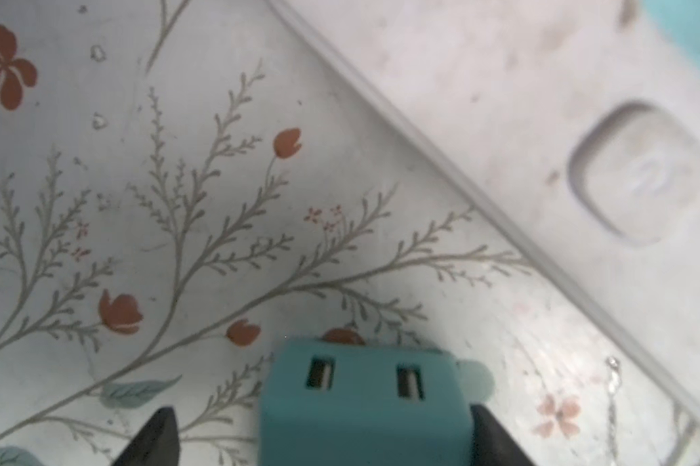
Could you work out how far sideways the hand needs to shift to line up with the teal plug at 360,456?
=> 0.8 centimetres right
